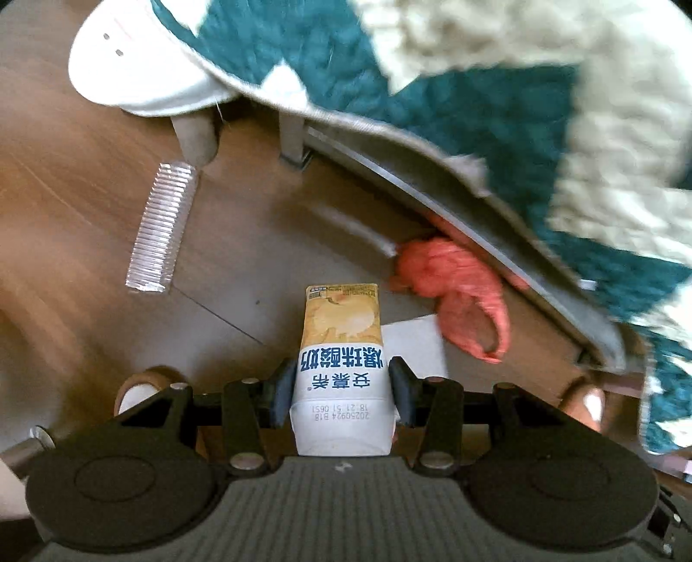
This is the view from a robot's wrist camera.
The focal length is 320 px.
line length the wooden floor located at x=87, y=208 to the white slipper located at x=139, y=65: 0.248m
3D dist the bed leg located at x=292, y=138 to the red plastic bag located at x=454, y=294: 0.287m
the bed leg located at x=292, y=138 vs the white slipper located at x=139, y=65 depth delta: 0.151m
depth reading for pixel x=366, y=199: 0.419m
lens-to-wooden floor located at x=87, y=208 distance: 0.351m
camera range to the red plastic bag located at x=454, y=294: 0.415m
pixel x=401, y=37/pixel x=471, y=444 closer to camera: Pixel x=401, y=37
